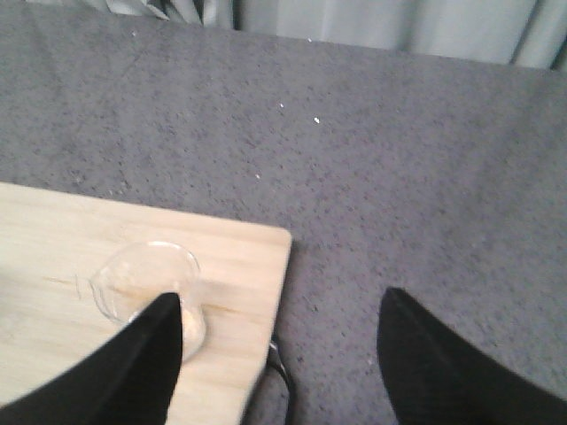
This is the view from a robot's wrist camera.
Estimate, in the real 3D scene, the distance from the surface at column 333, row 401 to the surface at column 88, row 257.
That's roughly 180 millimeters.
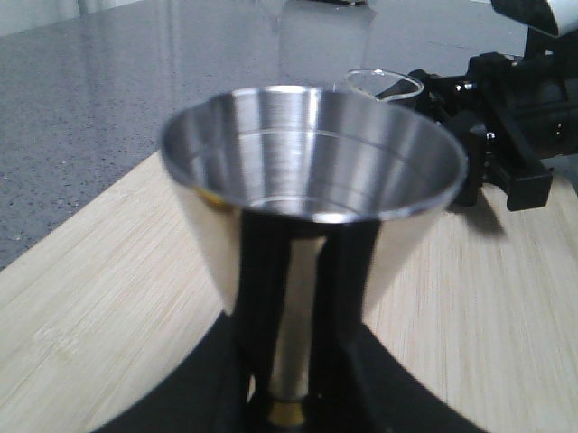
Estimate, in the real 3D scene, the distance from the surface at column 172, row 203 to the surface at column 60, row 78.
That's roughly 274 millimeters.
